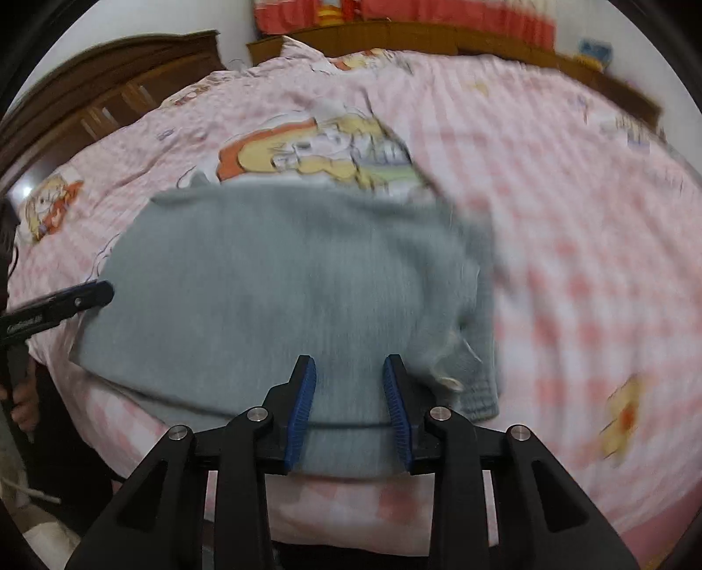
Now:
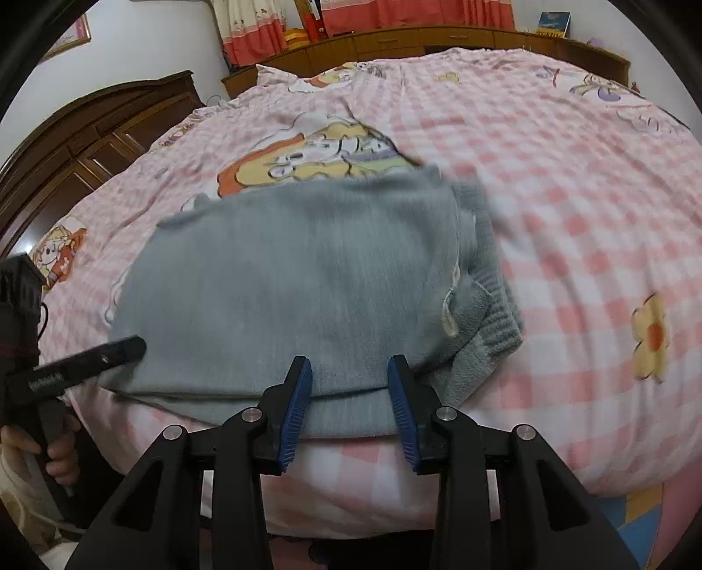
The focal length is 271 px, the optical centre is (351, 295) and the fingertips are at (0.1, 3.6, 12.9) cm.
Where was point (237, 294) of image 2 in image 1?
[219, 301]
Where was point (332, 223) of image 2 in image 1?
[329, 242]
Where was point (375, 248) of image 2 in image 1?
[369, 281]
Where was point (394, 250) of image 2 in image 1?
[389, 288]
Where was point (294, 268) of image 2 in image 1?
[281, 285]
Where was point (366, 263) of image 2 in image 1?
[357, 296]
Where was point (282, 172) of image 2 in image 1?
[286, 161]
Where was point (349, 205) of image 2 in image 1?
[349, 225]
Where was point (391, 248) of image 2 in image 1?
[385, 285]
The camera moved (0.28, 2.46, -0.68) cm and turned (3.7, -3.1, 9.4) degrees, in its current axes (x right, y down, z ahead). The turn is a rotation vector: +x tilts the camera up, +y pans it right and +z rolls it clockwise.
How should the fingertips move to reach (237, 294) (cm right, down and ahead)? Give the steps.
Match in image 1: (219, 301)
Lens distortion: small
Without the rotation = (219, 301) rotated by (-3.7, 3.1, -9.4) degrees = (240, 338)
Shift in y = 338 - 294 = 44 px
Pixels from centre = 338 - 295 = 43 px
Depth = (focal length × move down - pixels from centre × move ahead) / shift = (271 × 2.46 - 43 × (-0.68)) / 44 = (666.66 - (-29.24)) / 44 = 695.9 / 44 = 15.8 cm
Right of the camera ≈ -7.1 cm
Down from the camera ≈ 0.0 cm
Offset = (right, down, depth) - fingertips = (-7.1, 0.0, 15.8) - (0.1, 3.6, 12.9) = (-7.2, -3.6, 2.9) cm
Between the fingers? no
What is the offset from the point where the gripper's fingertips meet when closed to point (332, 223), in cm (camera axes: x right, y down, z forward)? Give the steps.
Match in image 1: (329, 242)
Lens distortion: small
Without the rotation = (329, 242) rotated by (-3.7, 3.1, -9.4) degrees = (337, 263)
Shift in y = 263 - 223 = 40 px
Pixels from centre = 263 - 295 = -32 px
Depth = (focal length × move down - pixels from centre × move ahead) / shift = (271 × 2.46 - (-32) × (-0.68)) / 40 = (666.66 - 21.76) / 40 = 644.9 / 40 = 16.1 cm
Right of the camera = (x - centre x) × depth / focal length = (332 - 351) × 16.1 / 271 = -1.1 cm
Down from the camera = (y - centre y) × depth / focal length = (223 - 295) × 16.1 / 271 = -4.3 cm
Offset = (right, down, depth) - fingertips = (-1.1, -4.3, 16.1) - (0.1, 3.6, 12.9) = (-1.2, -7.9, 3.2) cm
Between the fingers? no
